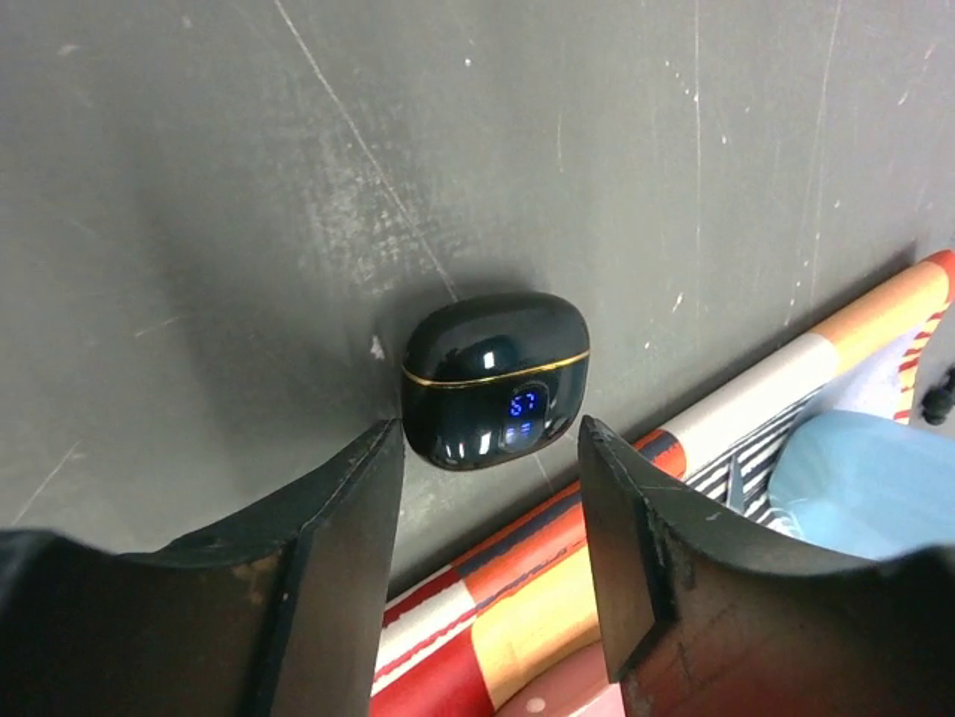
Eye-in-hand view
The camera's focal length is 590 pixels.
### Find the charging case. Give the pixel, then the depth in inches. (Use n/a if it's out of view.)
[493, 381], 5.4 in

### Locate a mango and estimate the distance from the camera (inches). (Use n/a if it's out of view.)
n/a

